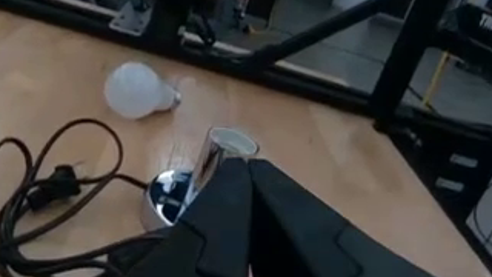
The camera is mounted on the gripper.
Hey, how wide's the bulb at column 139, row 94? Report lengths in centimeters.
Around 6.1 centimeters
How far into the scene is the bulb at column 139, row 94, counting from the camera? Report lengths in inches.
Around 20.6 inches
